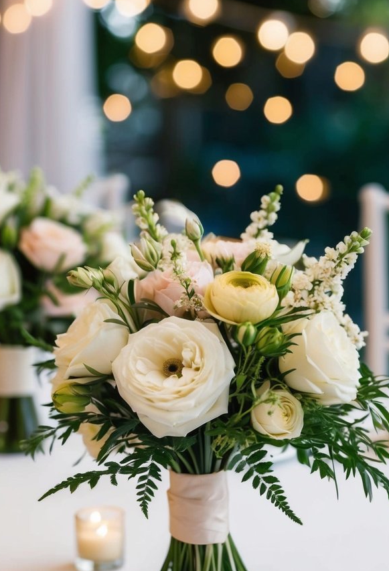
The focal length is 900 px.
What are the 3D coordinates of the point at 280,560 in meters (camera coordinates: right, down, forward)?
(0.10, 0.32, 1.02)

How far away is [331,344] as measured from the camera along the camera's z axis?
78 centimetres

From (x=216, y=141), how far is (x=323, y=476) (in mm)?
3294

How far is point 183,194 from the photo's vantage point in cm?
399

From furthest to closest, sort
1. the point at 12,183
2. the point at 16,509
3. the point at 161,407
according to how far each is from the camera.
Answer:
the point at 12,183 → the point at 16,509 → the point at 161,407

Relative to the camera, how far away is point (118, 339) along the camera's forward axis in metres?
0.80

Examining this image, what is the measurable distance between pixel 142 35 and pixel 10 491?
2.87 meters

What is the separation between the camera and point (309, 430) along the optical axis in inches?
31.5

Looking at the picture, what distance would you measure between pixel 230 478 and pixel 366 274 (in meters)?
0.93

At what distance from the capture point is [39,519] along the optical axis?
1151 mm

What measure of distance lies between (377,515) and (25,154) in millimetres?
2803

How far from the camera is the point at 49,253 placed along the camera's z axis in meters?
1.32

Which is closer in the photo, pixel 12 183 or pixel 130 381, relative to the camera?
pixel 130 381

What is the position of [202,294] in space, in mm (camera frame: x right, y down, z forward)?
(7, 8, 808)

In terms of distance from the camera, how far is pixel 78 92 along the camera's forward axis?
12.0 ft

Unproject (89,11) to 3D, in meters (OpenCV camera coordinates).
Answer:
(-0.42, -1.10, 3.68)

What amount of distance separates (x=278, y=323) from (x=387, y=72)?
9.90ft

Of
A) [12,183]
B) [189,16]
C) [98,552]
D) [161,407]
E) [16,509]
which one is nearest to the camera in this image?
[161,407]

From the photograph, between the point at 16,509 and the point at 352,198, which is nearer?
the point at 16,509

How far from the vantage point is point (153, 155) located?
13.5 feet

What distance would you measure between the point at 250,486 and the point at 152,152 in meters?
3.00

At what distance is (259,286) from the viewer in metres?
0.78

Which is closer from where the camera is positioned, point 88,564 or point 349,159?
point 88,564
